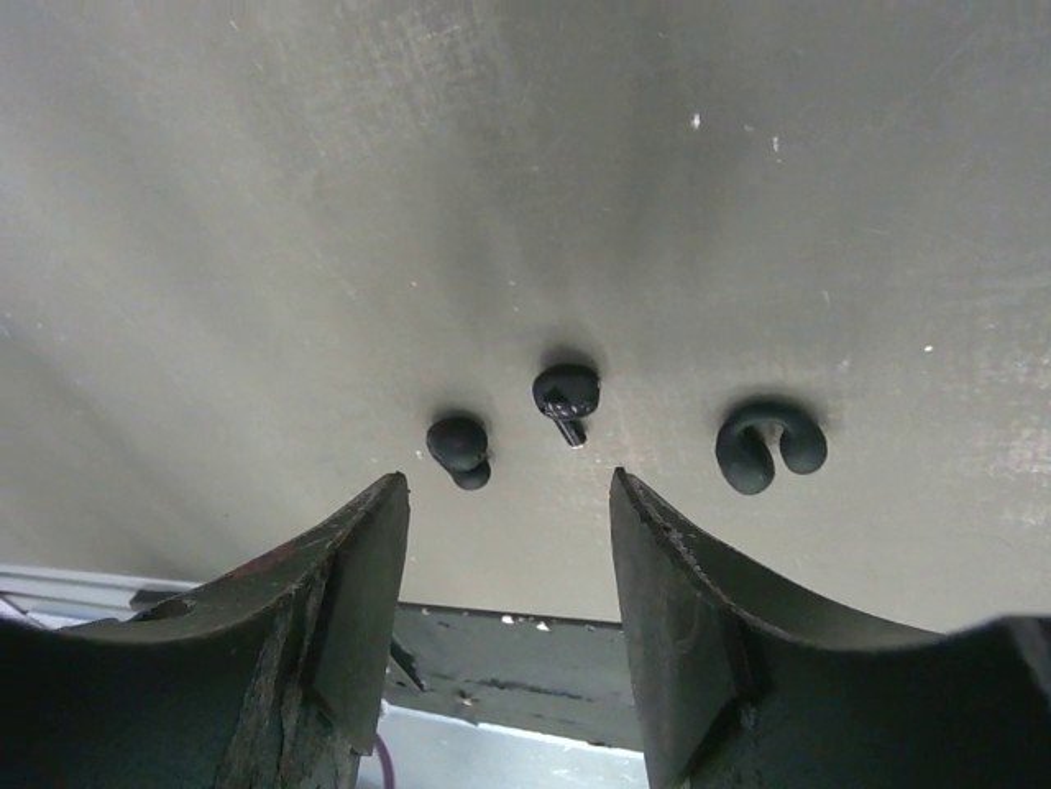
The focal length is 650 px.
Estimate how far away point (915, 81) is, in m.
0.109
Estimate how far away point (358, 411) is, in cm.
21.7
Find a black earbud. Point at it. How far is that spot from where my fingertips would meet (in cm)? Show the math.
Where the fingertips would meet: pixel (509, 487), depth: about 14.9 cm
Black earbud: pixel (746, 464), depth: about 16.5 cm
Forward = object depth - fingertip depth = 16.5 - 14.9 = 1.6 cm
Right of the fingertips: about 6.0 cm
Down from the fingertips: about -0.4 cm
Straight-line distance = sqrt(forward^2 + right^2 + down^2) = sqrt(1.6^2 + 6.0^2 + (-0.4)^2) = 6.2 cm
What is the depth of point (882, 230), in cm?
12.7
